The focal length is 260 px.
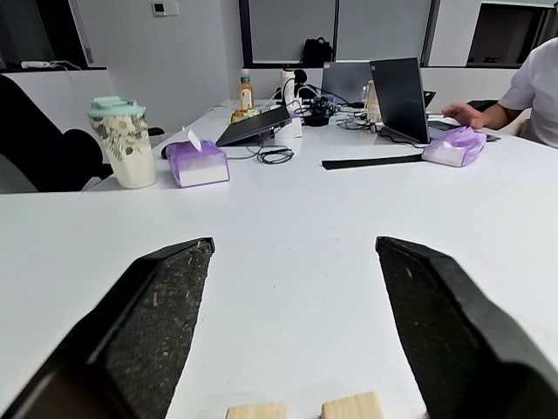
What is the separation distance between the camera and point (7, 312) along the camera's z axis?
246 mm

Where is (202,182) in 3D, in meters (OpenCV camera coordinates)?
(-0.168, -0.088, 0.515)

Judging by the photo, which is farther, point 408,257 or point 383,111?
point 383,111

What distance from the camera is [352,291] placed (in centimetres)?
27.3

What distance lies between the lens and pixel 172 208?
17.02 inches

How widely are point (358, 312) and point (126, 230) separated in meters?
0.329

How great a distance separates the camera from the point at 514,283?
285 millimetres

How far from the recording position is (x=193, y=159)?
0.493m

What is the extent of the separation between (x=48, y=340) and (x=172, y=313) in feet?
0.783

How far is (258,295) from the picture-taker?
26.8cm

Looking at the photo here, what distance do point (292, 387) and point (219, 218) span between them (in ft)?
0.891

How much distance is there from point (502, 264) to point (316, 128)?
2.731 ft

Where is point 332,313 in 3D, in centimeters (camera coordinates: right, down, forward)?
(4.1, 8.1, 24.8)

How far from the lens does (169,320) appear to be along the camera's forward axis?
0.227 feet

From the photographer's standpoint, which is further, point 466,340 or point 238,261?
point 238,261

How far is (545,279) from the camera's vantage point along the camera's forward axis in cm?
29.0

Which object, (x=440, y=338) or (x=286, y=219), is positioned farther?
(x=286, y=219)

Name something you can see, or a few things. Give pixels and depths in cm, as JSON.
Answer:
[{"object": "purple tissue box", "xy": [199, 164], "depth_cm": 50.0}, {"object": "black strip", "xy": [370, 162], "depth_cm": 64.4}, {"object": "lidded patterned cup", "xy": [122, 143], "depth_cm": 45.3}, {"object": "small bottle", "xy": [247, 91], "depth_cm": 115.1}, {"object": "soft purple tissue pack", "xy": [453, 146], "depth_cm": 61.6}]
